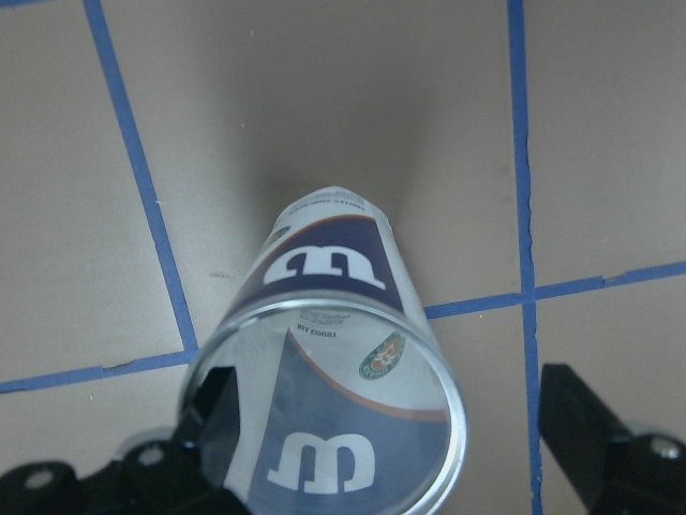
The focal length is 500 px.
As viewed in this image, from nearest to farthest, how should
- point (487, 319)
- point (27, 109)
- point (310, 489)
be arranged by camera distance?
point (310, 489) → point (27, 109) → point (487, 319)

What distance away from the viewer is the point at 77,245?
322 millimetres

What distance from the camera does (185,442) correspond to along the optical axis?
0.109 m

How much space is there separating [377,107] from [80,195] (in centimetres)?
19.3

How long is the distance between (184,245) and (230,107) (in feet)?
0.306

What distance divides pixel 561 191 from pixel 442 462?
0.232m

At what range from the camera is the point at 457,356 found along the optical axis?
0.366 metres

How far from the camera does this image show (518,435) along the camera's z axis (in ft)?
1.282

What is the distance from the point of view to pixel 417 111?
312mm

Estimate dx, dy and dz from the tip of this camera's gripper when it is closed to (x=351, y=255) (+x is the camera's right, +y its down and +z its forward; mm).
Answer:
(-12, -39, 19)

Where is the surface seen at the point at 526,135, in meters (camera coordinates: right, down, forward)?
(0.112, -0.077, 0.321)

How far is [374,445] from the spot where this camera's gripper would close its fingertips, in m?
0.043

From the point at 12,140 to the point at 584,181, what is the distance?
36.1 centimetres

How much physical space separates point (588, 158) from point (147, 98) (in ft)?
0.921

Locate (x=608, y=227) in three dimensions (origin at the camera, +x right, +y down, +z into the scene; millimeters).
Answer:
(176, -19, 344)

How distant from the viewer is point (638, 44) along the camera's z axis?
0.309 meters

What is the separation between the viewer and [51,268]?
0.326 meters

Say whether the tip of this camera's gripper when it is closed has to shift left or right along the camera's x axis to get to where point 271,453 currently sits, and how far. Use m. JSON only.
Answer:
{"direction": "left", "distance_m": 0.041}

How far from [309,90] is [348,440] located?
0.206m

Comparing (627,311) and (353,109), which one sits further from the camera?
(627,311)

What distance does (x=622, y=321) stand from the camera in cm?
36.7

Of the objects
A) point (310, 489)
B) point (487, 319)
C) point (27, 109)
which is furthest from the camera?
point (487, 319)

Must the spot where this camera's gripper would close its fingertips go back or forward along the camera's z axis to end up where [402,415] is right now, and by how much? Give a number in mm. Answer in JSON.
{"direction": "forward", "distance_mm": 30}

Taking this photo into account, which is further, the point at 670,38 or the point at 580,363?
the point at 580,363

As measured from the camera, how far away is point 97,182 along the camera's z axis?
31.2 cm

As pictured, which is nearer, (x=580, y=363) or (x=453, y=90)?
(x=453, y=90)

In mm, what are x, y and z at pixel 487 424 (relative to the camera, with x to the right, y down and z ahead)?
(104, 130, 386)
